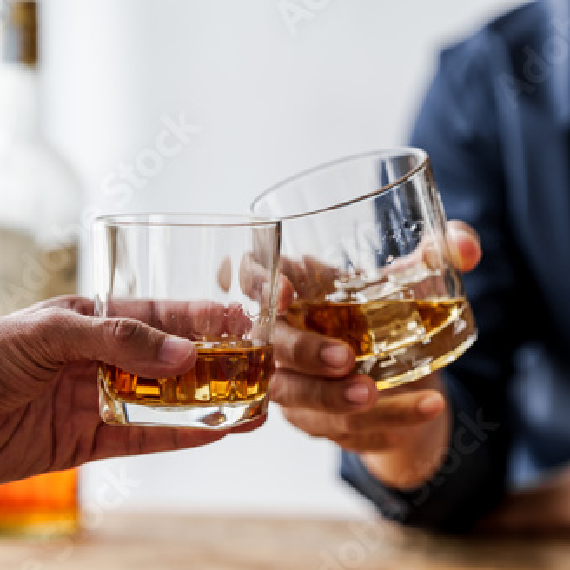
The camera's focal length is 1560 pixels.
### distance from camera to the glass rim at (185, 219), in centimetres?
74 centimetres or so.

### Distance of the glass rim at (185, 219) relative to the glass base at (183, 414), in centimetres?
roughly 11 centimetres

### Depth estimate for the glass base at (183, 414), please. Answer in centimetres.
That's 67 centimetres.

